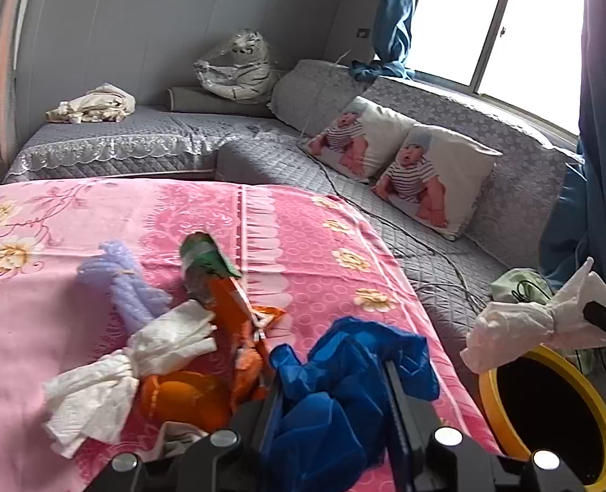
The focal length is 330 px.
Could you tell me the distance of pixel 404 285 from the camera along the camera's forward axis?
1.552ft

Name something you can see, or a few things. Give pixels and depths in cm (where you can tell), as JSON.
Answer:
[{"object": "twisted white tissue", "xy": [128, 380], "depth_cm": 19.1}, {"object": "crumpled blue glove", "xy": [361, 353], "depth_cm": 11.2}, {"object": "pink-clothed table", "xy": [36, 358]}]

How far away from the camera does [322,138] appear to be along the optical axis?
144.4 cm

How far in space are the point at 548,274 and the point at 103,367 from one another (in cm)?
99.5

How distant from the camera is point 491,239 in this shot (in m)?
1.051

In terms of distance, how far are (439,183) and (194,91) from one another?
1.629m

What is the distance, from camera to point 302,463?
2.98 inches

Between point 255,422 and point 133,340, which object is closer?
point 255,422

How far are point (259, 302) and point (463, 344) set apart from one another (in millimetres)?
432

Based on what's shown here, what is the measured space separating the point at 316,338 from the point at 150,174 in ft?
4.179

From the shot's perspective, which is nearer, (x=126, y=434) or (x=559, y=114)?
(x=126, y=434)

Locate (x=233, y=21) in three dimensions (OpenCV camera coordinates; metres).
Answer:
(-0.520, -1.612, 1.951)

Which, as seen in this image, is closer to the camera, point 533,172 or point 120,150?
point 533,172

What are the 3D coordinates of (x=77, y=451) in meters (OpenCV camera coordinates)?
(-0.158, 0.128, 0.154)

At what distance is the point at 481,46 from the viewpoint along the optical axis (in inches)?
58.18

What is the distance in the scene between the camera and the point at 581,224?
0.735m

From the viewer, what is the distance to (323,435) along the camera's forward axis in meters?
0.080

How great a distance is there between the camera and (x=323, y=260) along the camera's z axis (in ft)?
1.354
